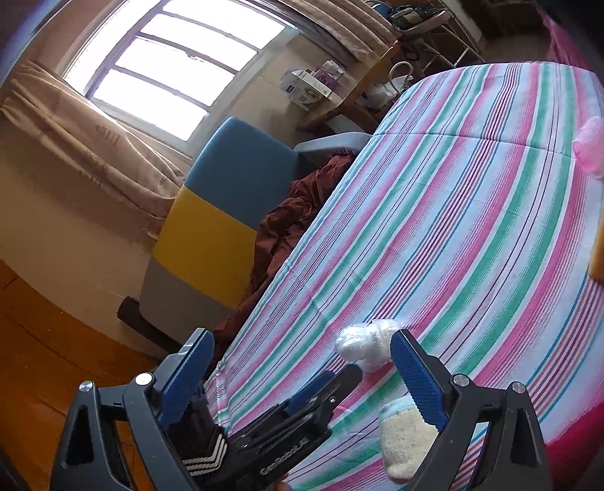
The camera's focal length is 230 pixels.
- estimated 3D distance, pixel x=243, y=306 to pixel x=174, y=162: 0.941 m
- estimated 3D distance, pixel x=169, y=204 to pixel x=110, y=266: 0.616 m
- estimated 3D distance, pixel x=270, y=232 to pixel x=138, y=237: 0.950 m
